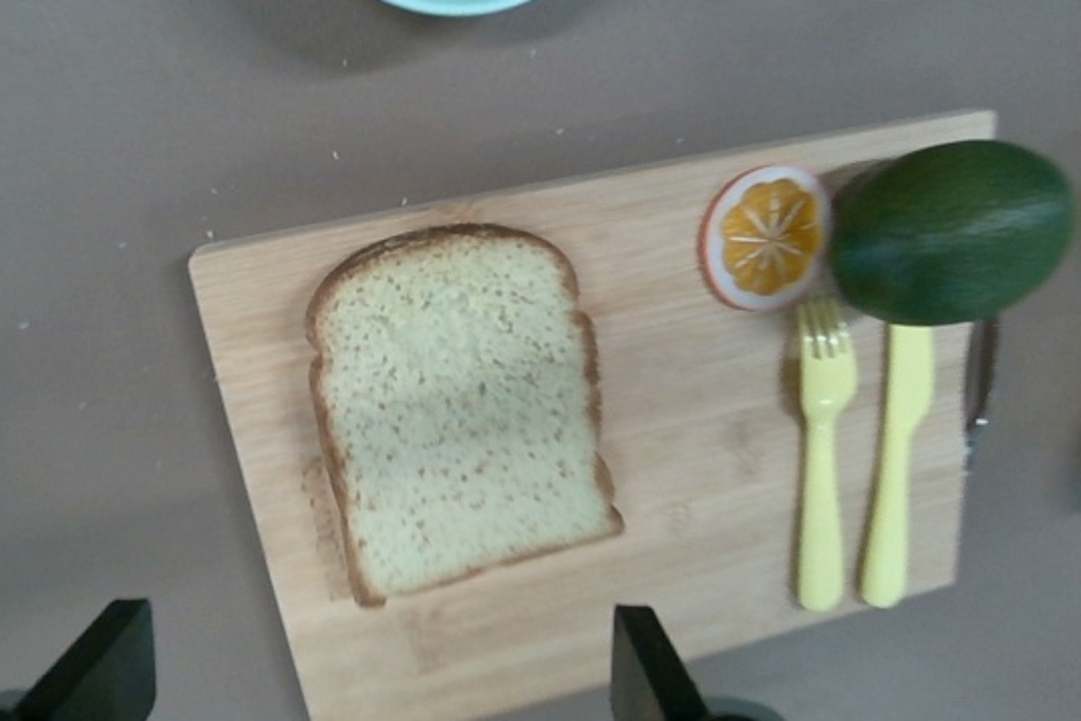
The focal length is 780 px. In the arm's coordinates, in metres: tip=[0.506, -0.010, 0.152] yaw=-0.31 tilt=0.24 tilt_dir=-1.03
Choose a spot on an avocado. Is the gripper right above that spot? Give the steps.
Avocado: pixel (951, 232)
Where the gripper would land: (341, 397)
Offset right in the image ≈ 0.207 m
Offset up in the image ≈ 0.065 m
Image right, in the arm's axes = (cos(yaw), sin(yaw)) = (cos(-0.31), sin(-0.31)) = (0.952, -0.305)
Image up, in the arm's axes = (-sin(yaw), cos(yaw)) = (0.305, 0.952)
Move = offset right × image right + offset up × image up = 0.207 × (0.952, -0.305) + 0.065 × (0.305, 0.952) = (0.217, -0.001) m
Goal = tip + move = (0.506, -0.010) + (0.217, -0.001) = (0.723, -0.011) m
Length of the move = √(0.217² + (-0.001)²) = 0.217 m
Lined up (within 0.02 m)? 0.217 ≥ 0.02, so no
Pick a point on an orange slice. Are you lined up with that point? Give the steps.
Orange slice: pixel (763, 236)
Where the gripper would land: (341, 397)
Offset right in the image ≈ 0.170 m
Offset up in the image ≈ 0.057 m
Image right, in the arm's axes = (cos(yaw), sin(yaw)) = (cos(-0.31), sin(-0.31)) = (0.952, -0.305)
Image up, in the arm's axes = (-sin(yaw), cos(yaw)) = (0.305, 0.952)
Move = offset right × image right + offset up × image up = 0.170 × (0.952, -0.305) + 0.057 × (0.305, 0.952) = (0.179, 0.002) m
Goal = tip + move = (0.506, -0.010) + (0.179, 0.002) = (0.685, -0.008) m
Length of the move = √(0.179² + 0.002²) = 0.179 m
Lined up (within 0.02 m)? 0.179 ≥ 0.02, so no
